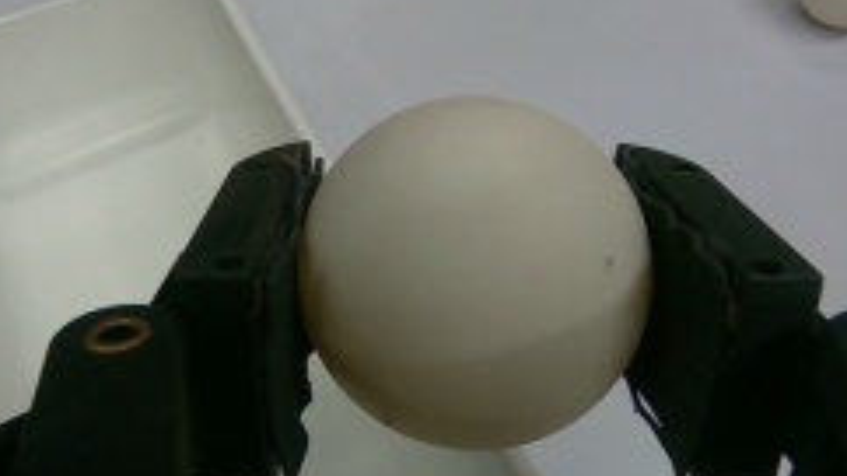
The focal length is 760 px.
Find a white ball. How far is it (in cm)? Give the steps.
Position in the image: (477, 243)
Edge pixels: (302, 273), (649, 273)
Apparent size = 649 - 302 = 347 px
Actual size ≈ 3.9 cm
Depth = focal length · actual size / apparent size = 760 · 3.9 / 347 = 8.5 cm
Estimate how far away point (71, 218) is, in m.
0.27
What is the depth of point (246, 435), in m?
0.08
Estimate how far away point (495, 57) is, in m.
0.31
